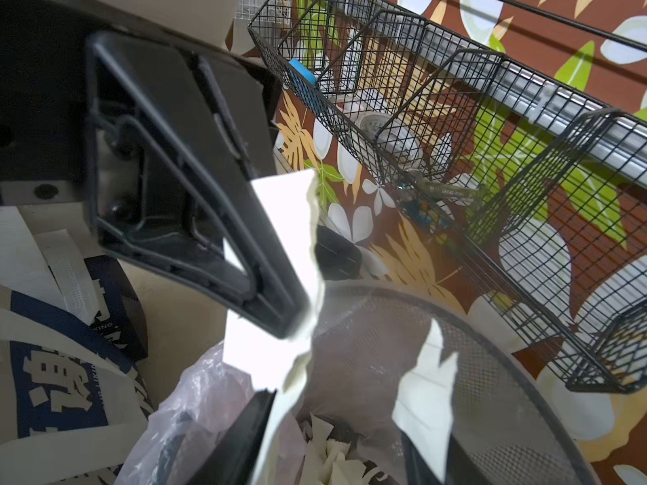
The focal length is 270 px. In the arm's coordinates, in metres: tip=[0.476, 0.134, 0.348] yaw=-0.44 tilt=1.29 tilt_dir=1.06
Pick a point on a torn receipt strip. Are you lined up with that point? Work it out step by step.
Torn receipt strip: at (301, 235)
Spot straight below the gripper: (288, 474)
Offset right in the image ≈ -0.024 m, ignoring height (the point only appears right of the landing spot because of the viewpoint)
Offset up in the image ≈ 0.015 m
Image right, in the arm's axes = (cos(yaw), sin(yaw)) = (cos(-0.44), sin(-0.44)) = (0.905, -0.426)
Image up, in the arm's axes = (-sin(yaw), cos(yaw)) = (0.426, 0.905)
Move = offset right × image right + offset up × image up = -0.024 × (0.905, -0.426) + 0.015 × (0.426, 0.905) = (-0.015, 0.024) m
Target = tip + move = (0.476, 0.134) + (-0.015, 0.024) = (0.461, 0.158) m
Length of the move = √((-0.015)² + 0.024²) = 0.028 m
Lined up (within 0.02 m)? 0.028 ≥ 0.02, so no
